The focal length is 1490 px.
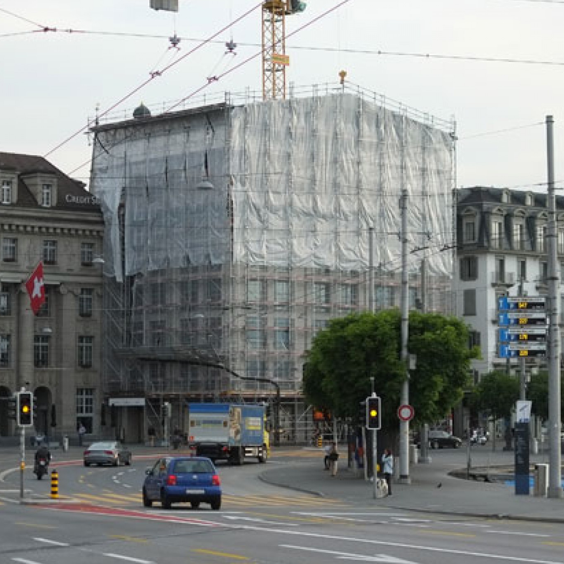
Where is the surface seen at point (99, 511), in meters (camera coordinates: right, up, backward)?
(-4.54, -5.69, -37.12)

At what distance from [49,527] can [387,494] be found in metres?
17.0

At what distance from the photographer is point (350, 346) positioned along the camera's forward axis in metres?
55.0

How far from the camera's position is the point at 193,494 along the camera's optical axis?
37.4m

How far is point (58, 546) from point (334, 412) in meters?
33.0

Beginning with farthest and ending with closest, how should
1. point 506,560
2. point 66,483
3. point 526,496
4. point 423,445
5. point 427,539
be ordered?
point 423,445 → point 66,483 → point 526,496 → point 427,539 → point 506,560

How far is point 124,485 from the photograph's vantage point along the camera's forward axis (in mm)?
52874

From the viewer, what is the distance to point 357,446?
5844cm

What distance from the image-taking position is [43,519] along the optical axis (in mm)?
32792

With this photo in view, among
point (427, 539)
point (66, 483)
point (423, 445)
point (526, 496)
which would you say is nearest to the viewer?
point (427, 539)

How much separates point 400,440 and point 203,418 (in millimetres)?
18071

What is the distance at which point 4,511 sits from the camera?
119 ft

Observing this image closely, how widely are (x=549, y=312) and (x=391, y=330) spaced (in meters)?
13.4

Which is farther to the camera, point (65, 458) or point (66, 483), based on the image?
point (65, 458)

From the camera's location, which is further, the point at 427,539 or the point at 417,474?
the point at 417,474

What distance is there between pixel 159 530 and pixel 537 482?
1678cm

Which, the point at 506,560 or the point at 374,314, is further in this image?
the point at 374,314

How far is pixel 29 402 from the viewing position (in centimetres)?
4249

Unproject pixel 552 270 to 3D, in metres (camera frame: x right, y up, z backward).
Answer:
(7.52, 0.32, -41.25)

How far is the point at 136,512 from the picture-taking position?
36.3m

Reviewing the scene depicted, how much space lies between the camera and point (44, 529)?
29090 millimetres

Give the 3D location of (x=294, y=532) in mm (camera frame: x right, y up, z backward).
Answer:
(239, -4681, -27829)

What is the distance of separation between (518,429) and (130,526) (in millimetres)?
16163
